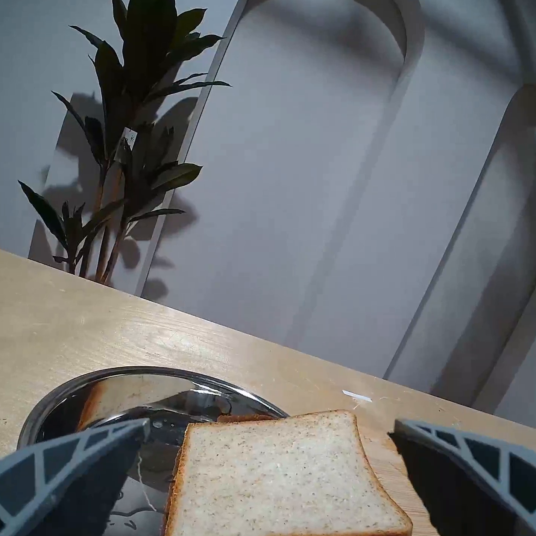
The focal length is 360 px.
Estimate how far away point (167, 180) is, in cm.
142.2
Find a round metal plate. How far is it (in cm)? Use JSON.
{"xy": [174, 398], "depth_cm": 27.8}
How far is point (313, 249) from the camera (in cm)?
183.3
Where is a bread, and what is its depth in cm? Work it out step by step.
Pixel: (284, 488)
Edge pixels: (167, 502), (376, 478)
Span in the image = √((376 - 167)² + (502 - 478)²) = 210 px
Actual span ≈ 12.4 cm
Depth = focal length × actual span / span in the image = 360 × 12.4 / 210 = 21.3 cm
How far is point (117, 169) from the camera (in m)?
1.37
